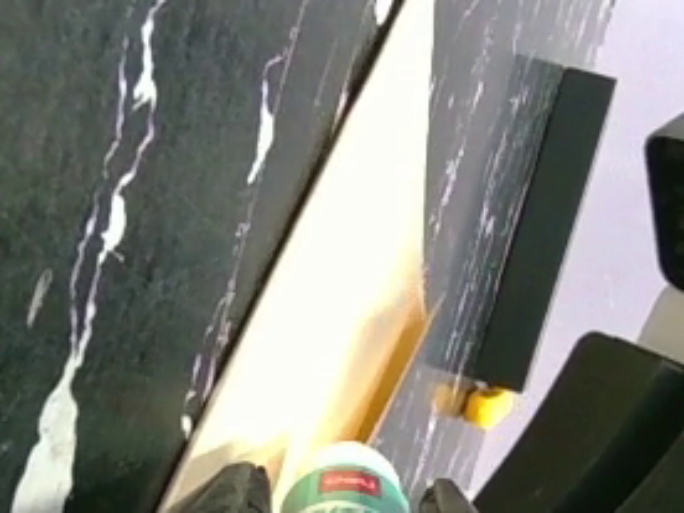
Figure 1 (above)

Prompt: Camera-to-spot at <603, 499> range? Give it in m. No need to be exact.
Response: 0.21

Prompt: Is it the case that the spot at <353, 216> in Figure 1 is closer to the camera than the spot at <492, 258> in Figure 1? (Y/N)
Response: Y

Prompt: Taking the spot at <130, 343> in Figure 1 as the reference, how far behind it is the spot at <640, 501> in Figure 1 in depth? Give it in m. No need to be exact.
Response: 0.09

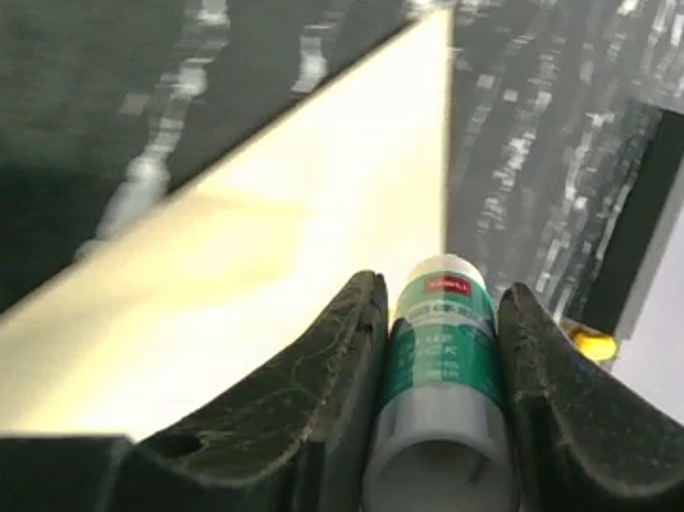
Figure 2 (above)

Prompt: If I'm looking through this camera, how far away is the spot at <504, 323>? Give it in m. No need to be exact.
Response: 0.13

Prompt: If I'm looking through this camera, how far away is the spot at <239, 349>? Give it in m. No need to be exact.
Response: 0.19

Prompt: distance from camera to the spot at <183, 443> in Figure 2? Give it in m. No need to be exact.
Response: 0.08

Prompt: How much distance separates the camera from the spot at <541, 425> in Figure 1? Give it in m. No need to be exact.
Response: 0.22

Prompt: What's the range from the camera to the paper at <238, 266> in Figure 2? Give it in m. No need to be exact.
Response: 0.17

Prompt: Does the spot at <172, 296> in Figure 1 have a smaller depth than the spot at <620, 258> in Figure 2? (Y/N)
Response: Y

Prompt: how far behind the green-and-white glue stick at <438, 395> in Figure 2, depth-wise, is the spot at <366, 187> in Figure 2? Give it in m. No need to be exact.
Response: 0.10

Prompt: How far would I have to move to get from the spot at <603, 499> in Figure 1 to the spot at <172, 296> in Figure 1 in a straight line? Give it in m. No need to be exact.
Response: 0.13

